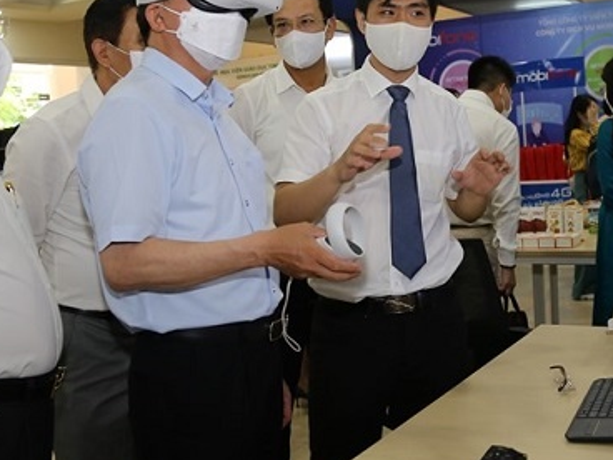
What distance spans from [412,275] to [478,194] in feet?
1.13

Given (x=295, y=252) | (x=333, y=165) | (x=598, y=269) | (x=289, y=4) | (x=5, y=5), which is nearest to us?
(x=295, y=252)

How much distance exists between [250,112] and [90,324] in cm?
116

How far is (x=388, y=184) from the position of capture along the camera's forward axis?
217 cm

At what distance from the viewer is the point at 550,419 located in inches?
62.3

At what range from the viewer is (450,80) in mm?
8115

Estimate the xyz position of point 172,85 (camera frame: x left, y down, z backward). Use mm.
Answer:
(275, -299, -1778)

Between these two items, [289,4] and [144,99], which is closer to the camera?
[144,99]

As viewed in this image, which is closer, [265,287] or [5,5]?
[265,287]

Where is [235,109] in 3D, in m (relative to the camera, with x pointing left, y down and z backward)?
(0.27, -0.46, -3.28)

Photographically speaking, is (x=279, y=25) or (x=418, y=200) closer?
(x=418, y=200)

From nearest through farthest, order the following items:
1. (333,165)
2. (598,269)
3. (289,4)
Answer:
(333,165), (289,4), (598,269)

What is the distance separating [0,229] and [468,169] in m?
1.17

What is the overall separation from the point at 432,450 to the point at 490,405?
254 millimetres

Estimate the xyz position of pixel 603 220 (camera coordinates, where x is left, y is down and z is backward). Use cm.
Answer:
(-135, -4, -375)

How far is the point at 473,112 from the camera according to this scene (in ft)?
11.9

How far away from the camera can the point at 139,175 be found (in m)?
1.61

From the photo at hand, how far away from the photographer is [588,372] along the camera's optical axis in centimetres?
184

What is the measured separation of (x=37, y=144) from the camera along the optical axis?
240 centimetres

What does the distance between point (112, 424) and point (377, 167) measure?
997mm

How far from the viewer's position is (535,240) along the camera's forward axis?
423cm

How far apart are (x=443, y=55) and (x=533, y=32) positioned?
930 mm

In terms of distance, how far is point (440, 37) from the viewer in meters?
8.12
